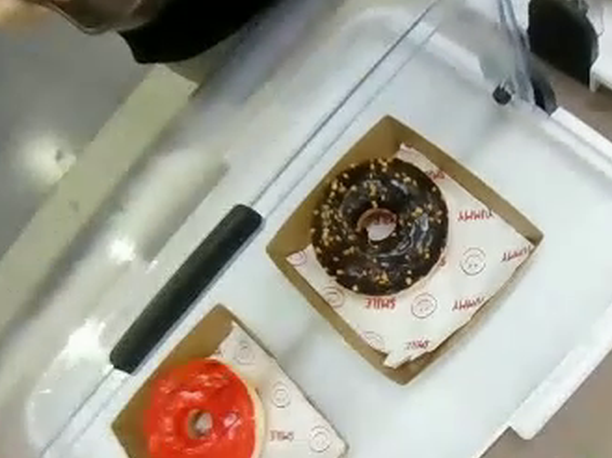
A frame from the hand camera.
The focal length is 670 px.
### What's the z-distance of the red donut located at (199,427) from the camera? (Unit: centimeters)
45.4 centimeters

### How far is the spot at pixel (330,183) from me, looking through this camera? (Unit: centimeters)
45.7 centimeters

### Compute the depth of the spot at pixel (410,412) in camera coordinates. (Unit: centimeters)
42.3 centimeters

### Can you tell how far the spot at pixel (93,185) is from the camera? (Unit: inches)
71.3 inches

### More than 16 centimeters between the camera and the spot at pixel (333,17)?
Yep

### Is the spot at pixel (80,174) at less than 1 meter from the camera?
Nope

